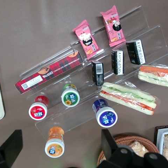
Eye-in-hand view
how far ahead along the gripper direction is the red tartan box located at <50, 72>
Approx. 29.5 cm
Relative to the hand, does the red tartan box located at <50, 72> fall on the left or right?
Left
